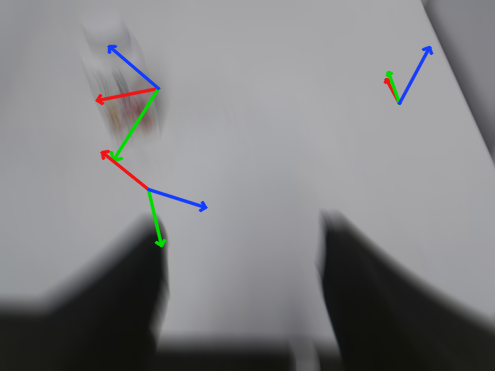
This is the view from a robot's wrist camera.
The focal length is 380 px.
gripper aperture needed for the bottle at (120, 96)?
5 cm
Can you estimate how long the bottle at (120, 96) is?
13 cm
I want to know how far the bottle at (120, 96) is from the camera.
38 cm
